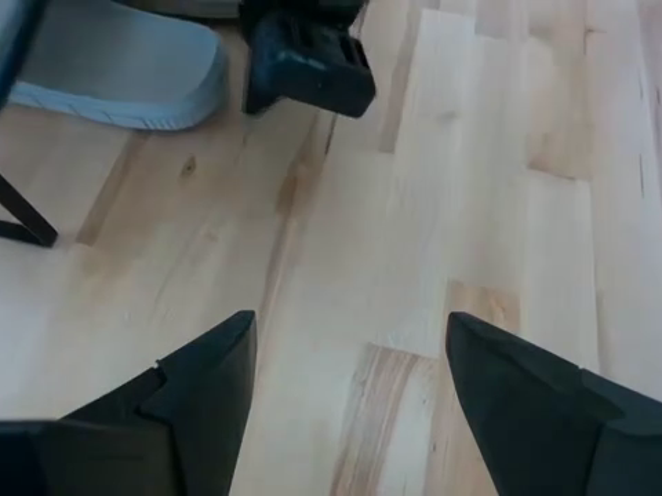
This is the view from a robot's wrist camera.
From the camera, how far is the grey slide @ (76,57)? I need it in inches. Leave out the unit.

11.4

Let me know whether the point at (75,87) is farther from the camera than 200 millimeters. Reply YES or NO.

YES.

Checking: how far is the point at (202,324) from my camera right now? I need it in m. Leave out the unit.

0.238

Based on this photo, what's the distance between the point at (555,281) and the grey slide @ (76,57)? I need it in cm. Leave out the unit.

33.6

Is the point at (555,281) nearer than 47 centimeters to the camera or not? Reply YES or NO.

YES.

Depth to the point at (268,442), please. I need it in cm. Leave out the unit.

21.4

